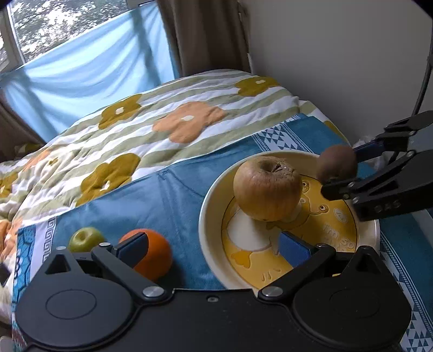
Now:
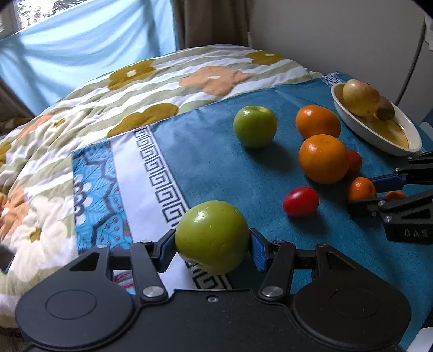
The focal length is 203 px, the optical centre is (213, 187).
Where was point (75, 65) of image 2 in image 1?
[78, 96]
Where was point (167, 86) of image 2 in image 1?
[140, 130]
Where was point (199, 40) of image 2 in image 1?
[197, 67]
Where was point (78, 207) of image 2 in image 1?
[16, 273]
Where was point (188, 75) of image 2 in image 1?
[165, 116]
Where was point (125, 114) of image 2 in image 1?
[99, 162]
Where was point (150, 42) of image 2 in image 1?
[148, 71]
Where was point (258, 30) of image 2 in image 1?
[256, 51]
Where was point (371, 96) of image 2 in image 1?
[267, 197]
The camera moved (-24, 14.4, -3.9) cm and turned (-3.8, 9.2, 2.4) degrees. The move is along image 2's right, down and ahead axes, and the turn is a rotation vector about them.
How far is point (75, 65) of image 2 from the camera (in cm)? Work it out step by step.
In image 1: (78, 96)
Lens distortion: too large to triangulate
Depth by eye ≈ 93.1 cm
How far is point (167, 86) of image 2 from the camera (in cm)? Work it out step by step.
In image 1: (140, 130)
Lens distortion: too large to triangulate
Depth by eye ≈ 73.6 cm
